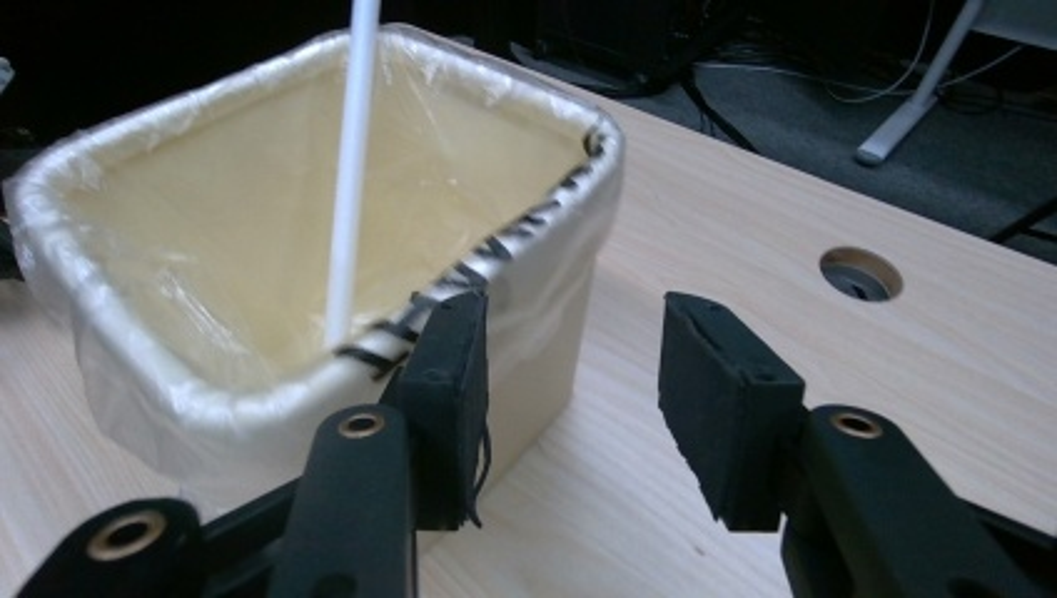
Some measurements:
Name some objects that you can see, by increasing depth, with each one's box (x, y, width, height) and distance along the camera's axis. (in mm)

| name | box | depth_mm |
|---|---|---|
| beige trash bin | [5, 25, 618, 483] | 226 |
| black cable | [990, 197, 67, 47] | 1058 |
| black cable | [681, 70, 79, 84] | 1695 |

